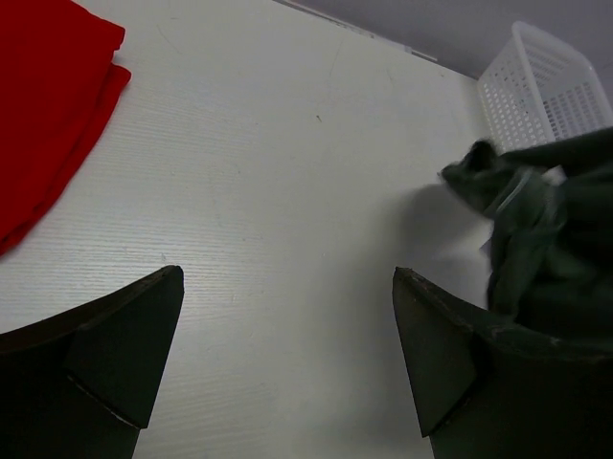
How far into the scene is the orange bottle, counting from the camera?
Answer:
I don't see the orange bottle anywhere in the frame.
